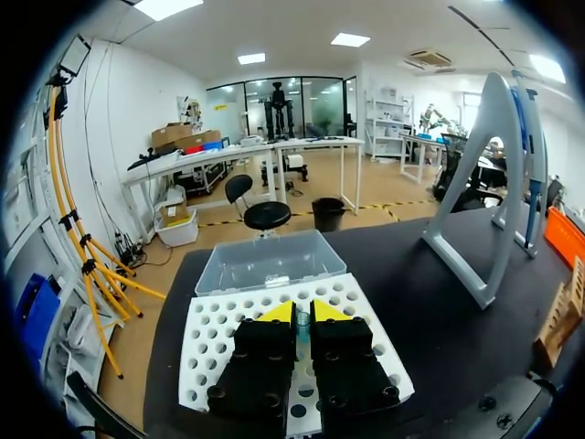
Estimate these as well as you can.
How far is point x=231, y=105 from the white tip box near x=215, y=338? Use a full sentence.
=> The real-world distance between point x=231, y=105 and the white tip box near x=215, y=338 is approximately 5.9 m.
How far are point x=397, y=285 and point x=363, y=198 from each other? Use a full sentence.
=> The direct distance between point x=397, y=285 and point x=363, y=198 works out to 2.2 m.
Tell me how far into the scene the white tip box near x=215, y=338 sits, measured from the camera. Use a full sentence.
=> The camera depth at the white tip box near x=215, y=338 is 0.1 m.
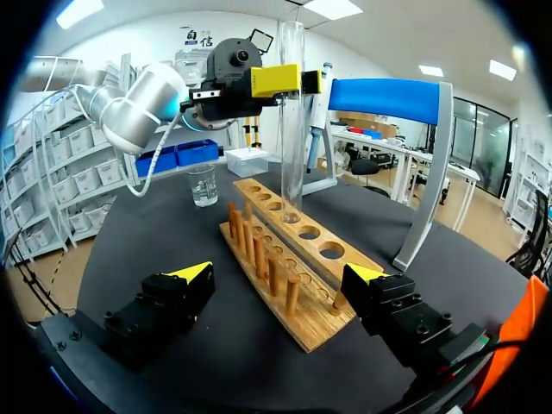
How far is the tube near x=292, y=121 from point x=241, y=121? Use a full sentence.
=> The real-world distance between the tube near x=292, y=121 and point x=241, y=121 is approximately 1.8 m.
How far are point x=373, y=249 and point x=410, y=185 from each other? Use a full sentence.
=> The direct distance between point x=373, y=249 and point x=410, y=185 works out to 2.7 m.
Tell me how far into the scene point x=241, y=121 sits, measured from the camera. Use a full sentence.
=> The camera depth at point x=241, y=121 is 1.7 m.
